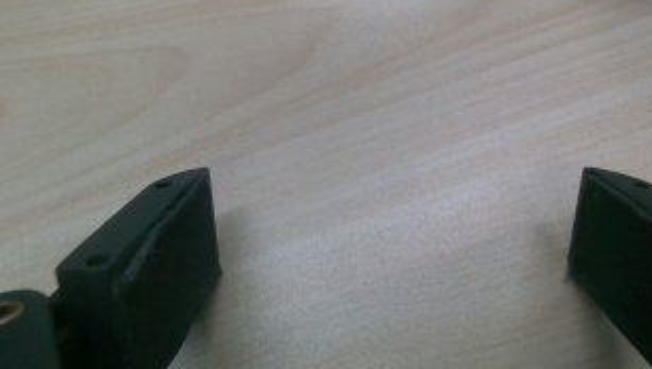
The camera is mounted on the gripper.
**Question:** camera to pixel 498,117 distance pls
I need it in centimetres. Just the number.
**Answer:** 11.6

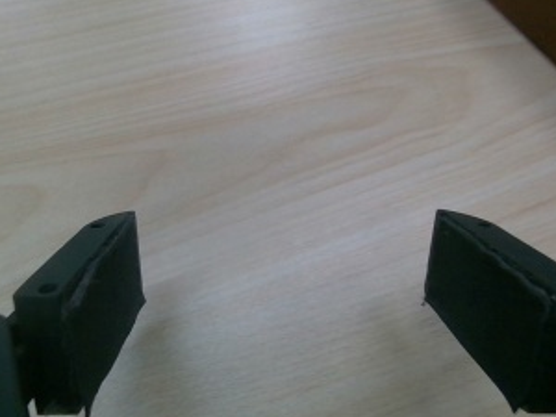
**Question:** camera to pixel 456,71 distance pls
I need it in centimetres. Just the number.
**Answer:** 17.1

